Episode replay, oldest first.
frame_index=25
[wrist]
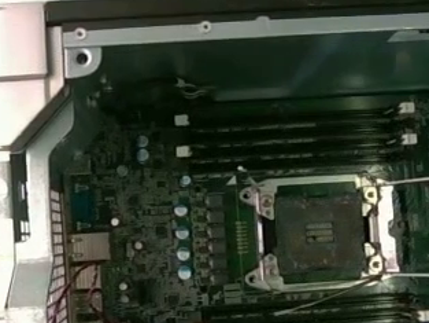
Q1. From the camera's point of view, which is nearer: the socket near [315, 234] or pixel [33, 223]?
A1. Pixel [33, 223]

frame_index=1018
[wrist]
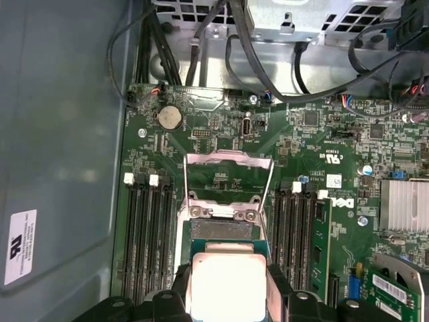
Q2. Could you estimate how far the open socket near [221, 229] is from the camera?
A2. Approx. 22.4 cm

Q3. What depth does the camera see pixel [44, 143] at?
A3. Approx. 12.6 cm

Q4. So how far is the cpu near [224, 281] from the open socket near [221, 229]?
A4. Approx. 7.8 cm

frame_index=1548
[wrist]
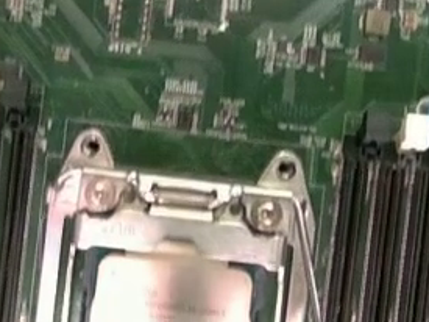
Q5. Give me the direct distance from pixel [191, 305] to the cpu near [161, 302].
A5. Approx. 0.8 cm

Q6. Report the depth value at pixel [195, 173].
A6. Approx. 17.9 cm

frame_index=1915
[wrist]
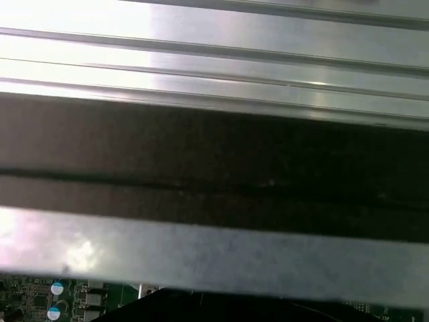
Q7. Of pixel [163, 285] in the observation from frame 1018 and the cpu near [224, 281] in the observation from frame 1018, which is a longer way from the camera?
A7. Pixel [163, 285] in the observation from frame 1018

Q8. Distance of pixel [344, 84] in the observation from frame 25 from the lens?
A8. Approx. 35.7 cm

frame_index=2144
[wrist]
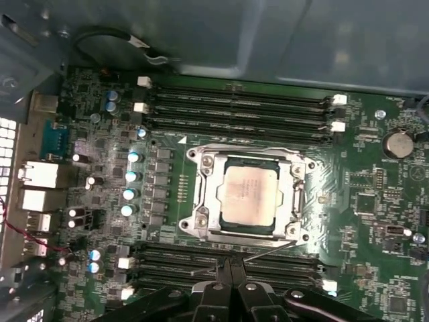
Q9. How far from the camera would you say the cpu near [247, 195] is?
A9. Approx. 20.0 cm

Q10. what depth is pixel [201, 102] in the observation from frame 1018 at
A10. Approx. 23.3 cm

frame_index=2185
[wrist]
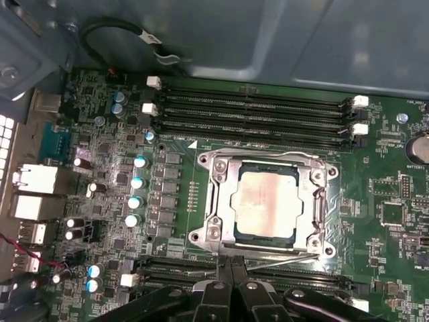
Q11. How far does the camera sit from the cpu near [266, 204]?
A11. Approx. 18.2 cm

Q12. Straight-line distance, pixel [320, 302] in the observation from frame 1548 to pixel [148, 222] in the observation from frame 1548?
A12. Approx. 5.3 cm

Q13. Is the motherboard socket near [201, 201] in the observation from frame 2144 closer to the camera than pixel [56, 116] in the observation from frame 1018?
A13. No

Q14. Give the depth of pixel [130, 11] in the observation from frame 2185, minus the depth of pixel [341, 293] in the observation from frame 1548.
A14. -3.8 cm

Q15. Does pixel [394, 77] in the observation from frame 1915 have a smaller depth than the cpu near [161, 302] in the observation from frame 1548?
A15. No

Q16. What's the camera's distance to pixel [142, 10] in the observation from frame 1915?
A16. Approx. 20.6 cm

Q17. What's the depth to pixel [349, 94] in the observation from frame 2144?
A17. Approx. 21.3 cm

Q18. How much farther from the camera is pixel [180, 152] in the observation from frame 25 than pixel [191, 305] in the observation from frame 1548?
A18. 17.5 cm

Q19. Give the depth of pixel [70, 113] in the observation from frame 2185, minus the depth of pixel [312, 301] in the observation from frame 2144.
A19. 9.0 cm

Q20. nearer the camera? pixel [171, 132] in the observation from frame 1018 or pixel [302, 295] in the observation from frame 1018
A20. Pixel [302, 295] in the observation from frame 1018

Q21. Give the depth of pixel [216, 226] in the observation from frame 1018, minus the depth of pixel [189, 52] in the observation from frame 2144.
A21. 3.6 cm

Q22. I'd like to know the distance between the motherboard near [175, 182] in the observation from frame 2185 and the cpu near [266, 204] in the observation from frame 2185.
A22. Approx. 6.6 cm

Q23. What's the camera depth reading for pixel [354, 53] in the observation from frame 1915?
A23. Approx. 20.6 cm

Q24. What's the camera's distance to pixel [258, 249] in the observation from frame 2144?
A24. Approx. 20.4 cm

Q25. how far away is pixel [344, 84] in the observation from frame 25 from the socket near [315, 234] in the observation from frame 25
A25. Approx. 9.8 cm

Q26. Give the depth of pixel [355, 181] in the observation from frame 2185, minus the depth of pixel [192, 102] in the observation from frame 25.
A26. -16.5 cm

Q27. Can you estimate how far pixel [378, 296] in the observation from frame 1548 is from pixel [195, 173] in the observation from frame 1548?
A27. Approx. 6.1 cm

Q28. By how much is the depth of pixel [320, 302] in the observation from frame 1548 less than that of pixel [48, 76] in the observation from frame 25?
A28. 3.4 cm

